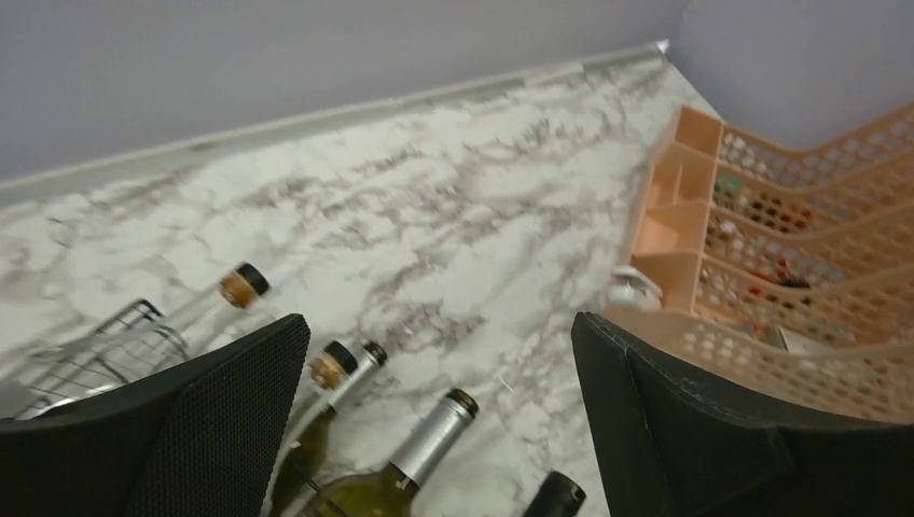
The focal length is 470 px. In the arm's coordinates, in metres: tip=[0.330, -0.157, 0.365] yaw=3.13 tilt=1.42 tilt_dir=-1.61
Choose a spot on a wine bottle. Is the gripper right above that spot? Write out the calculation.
Wine bottle: pixel (375, 494)
Going straight down, the gripper lands at: (399, 441)
Gap right in the picture ≈ -0.014 m
Gap up in the picture ≈ -0.034 m
Picture right, in the arm's axes = (cos(yaw), sin(yaw)) = (cos(3.13), sin(3.13)) = (-1.000, 0.012)
Picture up, in the arm's axes = (-sin(yaw), cos(yaw)) = (-0.012, -1.000)
Move = gap right * picture right + gap up * picture up = -0.014 * (-1.000, 0.012) + (-0.034) * (-0.012, -1.000) = (0.014, 0.034) m
Goal = tip + move = (0.330, -0.157) + (0.014, 0.034) = (0.344, -0.123) m
Length of the move = sqrt(0.014^2 + 0.034^2) = 0.037 m
Lined up (within 0.02 m)? 0.037 >= 0.02, so no
